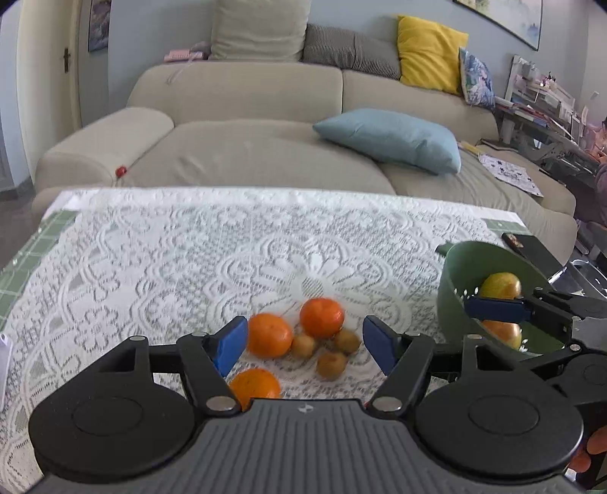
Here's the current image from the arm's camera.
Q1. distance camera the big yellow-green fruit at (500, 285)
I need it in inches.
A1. Roughly 12.3 in.

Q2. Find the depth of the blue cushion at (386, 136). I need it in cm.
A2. Roughly 73.9 cm from the viewpoint.

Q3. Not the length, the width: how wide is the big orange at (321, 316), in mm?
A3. It measures about 45 mm.

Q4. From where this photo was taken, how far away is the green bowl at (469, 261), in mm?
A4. Approximately 340 mm.

